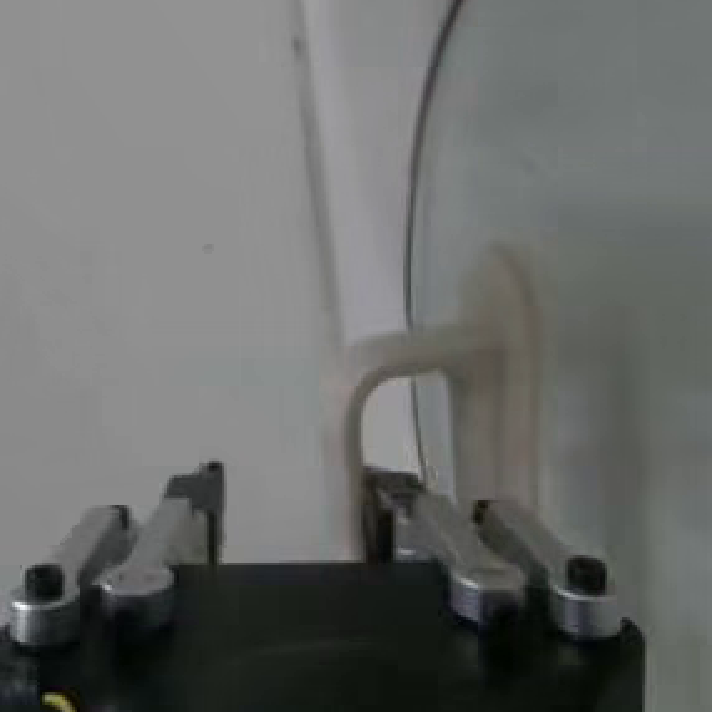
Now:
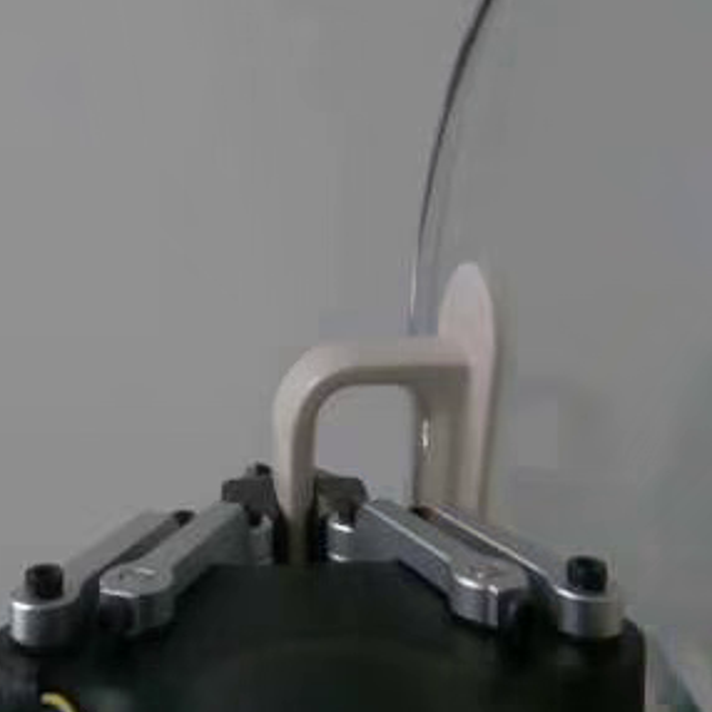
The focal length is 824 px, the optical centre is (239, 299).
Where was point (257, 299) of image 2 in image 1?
out of view
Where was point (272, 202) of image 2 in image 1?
out of view
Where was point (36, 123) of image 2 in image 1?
out of view
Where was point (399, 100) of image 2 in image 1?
out of view
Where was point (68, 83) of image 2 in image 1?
out of view
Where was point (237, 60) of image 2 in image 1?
out of view
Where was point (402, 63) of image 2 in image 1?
out of view
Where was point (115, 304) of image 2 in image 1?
out of view
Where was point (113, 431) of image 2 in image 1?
out of view
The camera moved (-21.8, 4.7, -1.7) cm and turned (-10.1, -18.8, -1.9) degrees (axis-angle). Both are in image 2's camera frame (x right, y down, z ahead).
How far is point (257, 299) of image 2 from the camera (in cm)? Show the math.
In image 1: out of view, so can't triangulate
Depth ≈ 59.7 cm
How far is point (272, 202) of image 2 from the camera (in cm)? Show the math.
In image 1: out of view, so can't triangulate
Depth ≈ 57.1 cm
